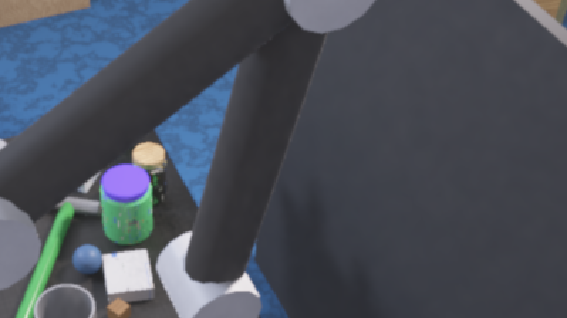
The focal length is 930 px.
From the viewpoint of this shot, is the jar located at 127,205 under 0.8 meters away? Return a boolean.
false

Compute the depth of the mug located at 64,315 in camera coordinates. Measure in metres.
1.43

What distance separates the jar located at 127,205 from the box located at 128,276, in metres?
0.12

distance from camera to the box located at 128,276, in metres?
1.49

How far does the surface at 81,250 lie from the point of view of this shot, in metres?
1.50

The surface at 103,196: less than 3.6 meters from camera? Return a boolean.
true

